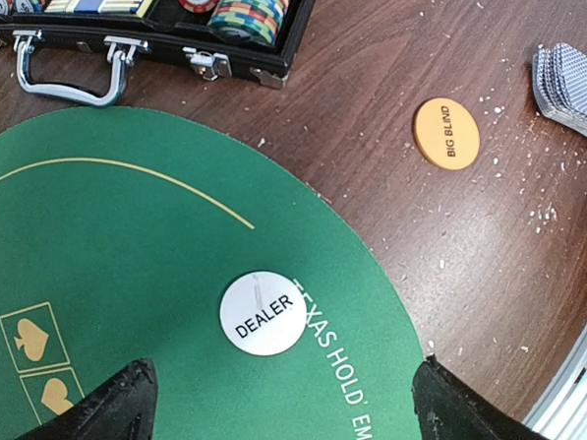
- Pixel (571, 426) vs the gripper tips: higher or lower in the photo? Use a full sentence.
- Pixel (571, 426) is lower in the photo.
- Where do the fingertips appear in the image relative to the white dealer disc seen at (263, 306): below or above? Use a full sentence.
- In the image, the fingertips are below the white dealer disc seen at (263, 306).
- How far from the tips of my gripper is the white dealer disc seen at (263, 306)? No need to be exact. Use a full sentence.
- Distance from the claw tips to the white dealer disc seen at (263, 306) is estimated at 8 centimetres.
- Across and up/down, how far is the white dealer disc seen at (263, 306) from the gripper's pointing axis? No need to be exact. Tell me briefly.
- Go 1 centimetre to the left and 3 centimetres down.
